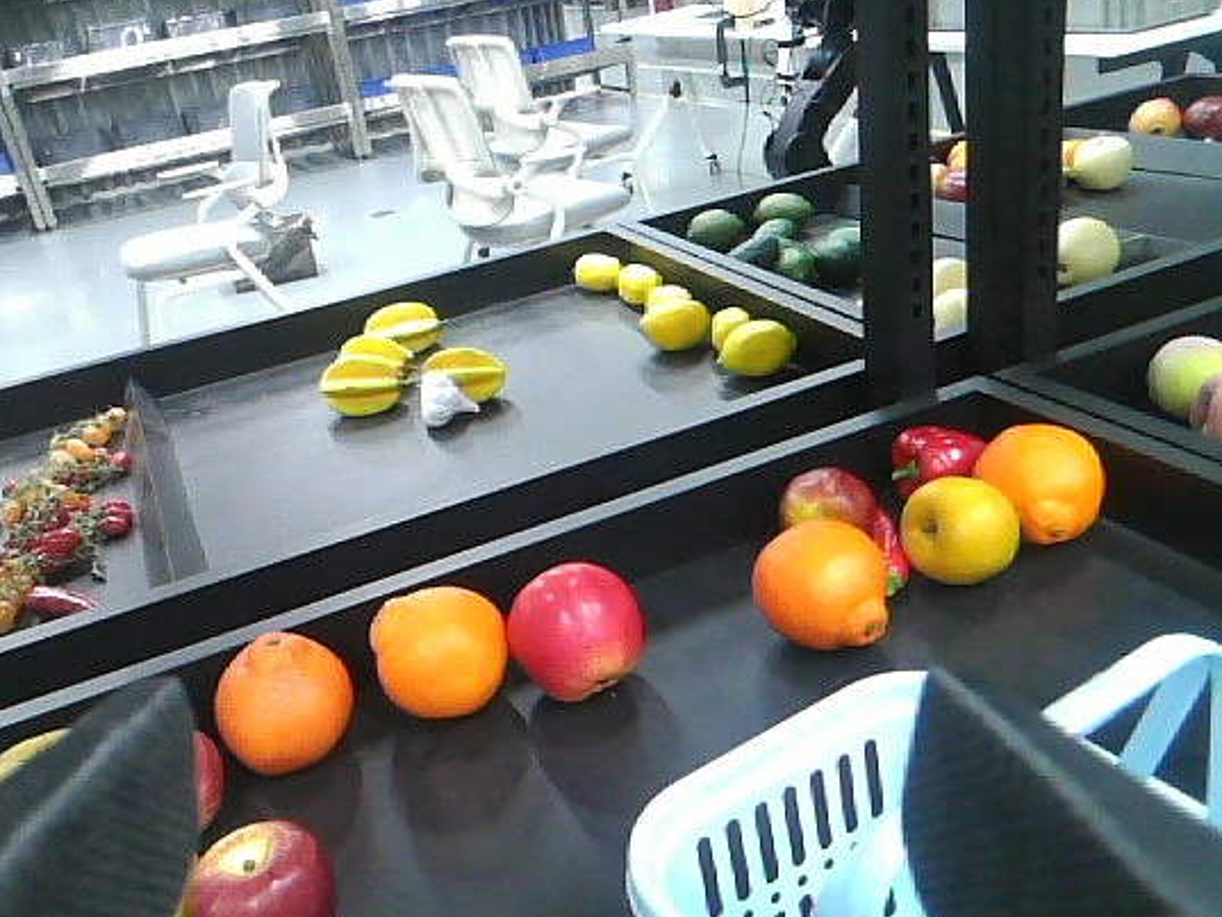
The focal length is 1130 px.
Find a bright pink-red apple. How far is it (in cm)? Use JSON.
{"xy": [574, 622], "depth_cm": 75.3}
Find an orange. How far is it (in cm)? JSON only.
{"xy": [287, 695], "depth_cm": 73.9}
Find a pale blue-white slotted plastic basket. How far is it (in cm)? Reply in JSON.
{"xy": [772, 888], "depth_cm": 52.2}
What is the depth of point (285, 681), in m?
0.74
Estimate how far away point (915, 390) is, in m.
1.01
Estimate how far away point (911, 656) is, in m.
0.78
